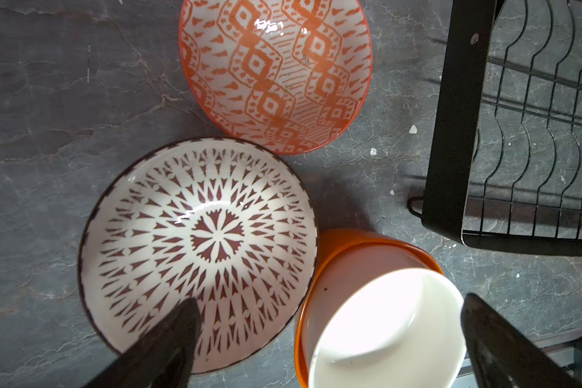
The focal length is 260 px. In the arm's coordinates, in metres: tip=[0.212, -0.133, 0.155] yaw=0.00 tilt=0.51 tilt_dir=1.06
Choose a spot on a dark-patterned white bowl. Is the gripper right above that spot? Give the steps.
Dark-patterned white bowl: at (198, 248)
Spot straight below the gripper: (296, 242)
Error right in the picture: about -0.061 m
Error up in the picture: about -0.006 m
Picture right, in the arm's axes = (cos(yaw), sin(yaw)) = (cos(0.00), sin(0.00)) = (1.000, 0.000)
Picture up, in the arm's axes = (-sin(yaw), cos(yaw)) = (0.000, 1.000)
Move = error right * picture right + error up * picture up = -0.061 * (1.000, 0.000) + (-0.006) * (0.000, 1.000) = (-0.061, -0.006) m
Target = tip + move = (0.212, -0.133) + (-0.061, -0.006) = (0.151, -0.139) m
Length of the move = sqrt((-0.061)^2 + (-0.006)^2) = 0.061 m
Lined up (within 0.02 m)? 0.061 >= 0.02, so no
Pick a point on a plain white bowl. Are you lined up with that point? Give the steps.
Plain white bowl: at (384, 328)
Spot straight below the gripper: (296, 242)
Error right in the picture: about 0.066 m
Error up in the picture: about -0.068 m
Picture right, in the arm's axes = (cos(yaw), sin(yaw)) = (cos(0.00), sin(0.00)) = (1.000, 0.000)
Picture up, in the arm's axes = (-sin(yaw), cos(yaw)) = (0.000, 1.000)
Move = error right * picture right + error up * picture up = 0.066 * (1.000, 0.000) + (-0.068) * (0.000, 1.000) = (0.066, -0.068) m
Target = tip + move = (0.212, -0.133) + (0.066, -0.068) = (0.278, -0.201) m
Length of the move = sqrt(0.066^2 + (-0.068)^2) = 0.095 m
Lined up (within 0.02 m)? 0.095 >= 0.02, so no
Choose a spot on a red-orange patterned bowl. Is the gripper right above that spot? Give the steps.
Red-orange patterned bowl: at (275, 45)
Spot straight below the gripper: (296, 242)
Error right in the picture: about -0.009 m
Error up in the picture: about 0.130 m
Picture right, in the arm's axes = (cos(yaw), sin(yaw)) = (cos(0.00), sin(0.00)) = (1.000, 0.000)
Picture up, in the arm's axes = (-sin(yaw), cos(yaw)) = (0.000, 1.000)
Move = error right * picture right + error up * picture up = -0.009 * (1.000, 0.000) + 0.130 * (0.000, 1.000) = (-0.009, 0.130) m
Target = tip + move = (0.212, -0.133) + (-0.009, 0.130) = (0.203, -0.003) m
Length of the move = sqrt((-0.009)^2 + 0.130^2) = 0.130 m
Lined up (within 0.02 m)? 0.130 >= 0.02, so no
